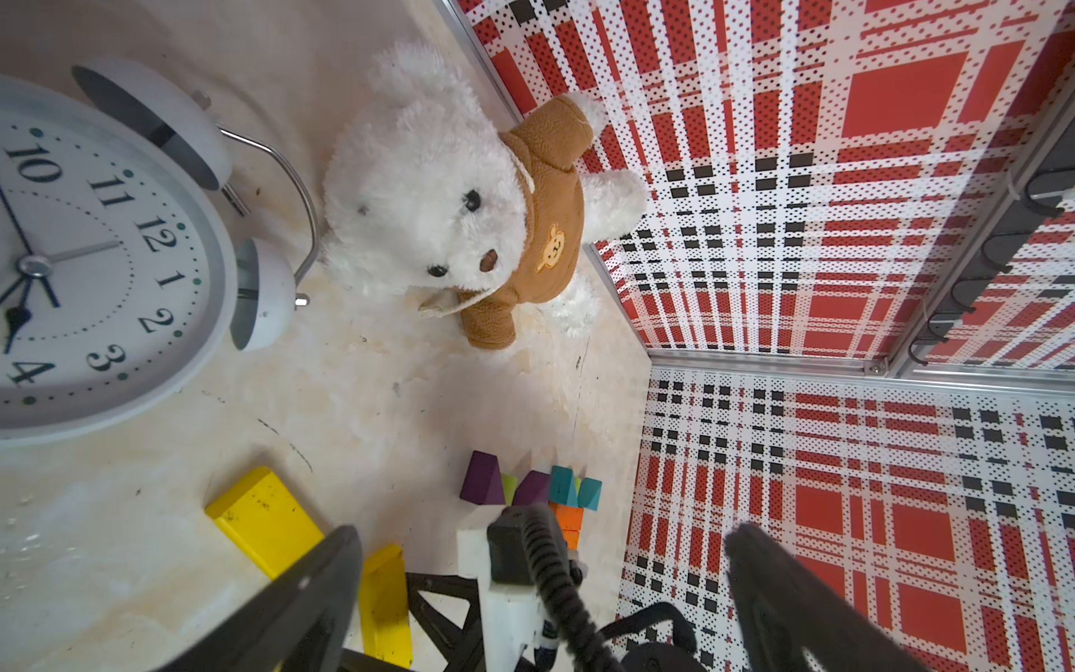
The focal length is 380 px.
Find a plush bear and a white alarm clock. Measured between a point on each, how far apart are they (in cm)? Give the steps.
Plush bear: pixel (464, 208), depth ≈ 21.7 cm
White alarm clock: pixel (121, 276), depth ≈ 13.3 cm
Gap in the image plane ≈ 11.5 cm
Depth gap = 21.7 - 13.3 = 8.4 cm
Distance = sqrt(gap in the image plane^2 + depth gap^2) = sqrt(11.5^2 + 8.4^2) = 14.2 cm
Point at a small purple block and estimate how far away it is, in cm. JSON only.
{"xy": [483, 486], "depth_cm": 34.1}
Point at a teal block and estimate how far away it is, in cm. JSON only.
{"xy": [591, 486], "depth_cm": 55.9}
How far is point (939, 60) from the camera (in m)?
0.298
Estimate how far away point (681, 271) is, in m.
0.655
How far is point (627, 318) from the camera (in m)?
0.795
